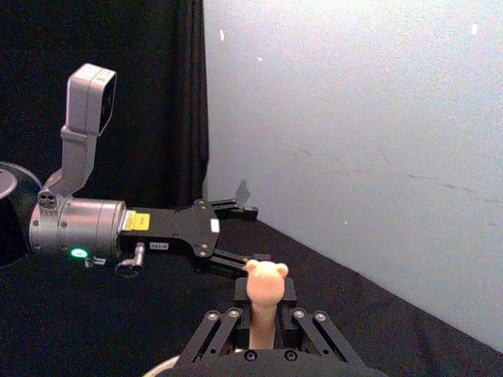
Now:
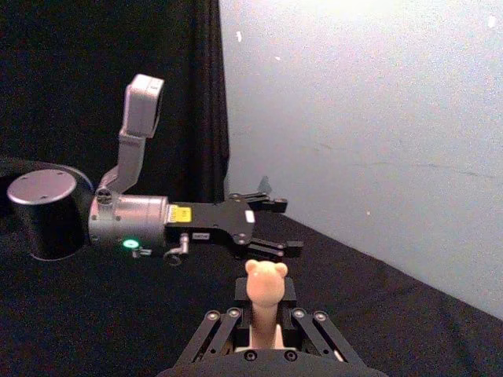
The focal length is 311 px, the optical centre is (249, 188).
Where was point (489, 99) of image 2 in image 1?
[471, 109]
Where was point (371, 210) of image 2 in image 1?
[349, 220]
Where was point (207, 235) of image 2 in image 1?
[166, 245]
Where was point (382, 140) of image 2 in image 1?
[362, 147]
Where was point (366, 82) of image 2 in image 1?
[348, 87]
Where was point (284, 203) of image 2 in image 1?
[255, 212]
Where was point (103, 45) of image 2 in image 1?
[77, 37]
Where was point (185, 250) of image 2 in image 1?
[138, 262]
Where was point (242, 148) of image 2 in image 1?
[222, 150]
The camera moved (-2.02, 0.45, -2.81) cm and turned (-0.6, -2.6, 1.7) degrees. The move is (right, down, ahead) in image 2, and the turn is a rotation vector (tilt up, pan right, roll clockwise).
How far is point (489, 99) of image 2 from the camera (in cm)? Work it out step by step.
In image 1: (471, 109)
Lens distortion: small
Without the rotation = (471, 109) rotated by (0.6, 2.6, -1.7) degrees = (491, 96)
Parallax in y = 96 - 99 = -3 px, too small to triangulate
Depth: about 37.6 cm
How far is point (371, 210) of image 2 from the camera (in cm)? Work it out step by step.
In image 1: (349, 220)
Lens distortion: small
Without the rotation = (349, 220) rotated by (0.6, 2.6, -1.7) degrees = (366, 214)
Parallax in x = 366 - 371 = -5 px, too small to triangulate
Depth: about 54.4 cm
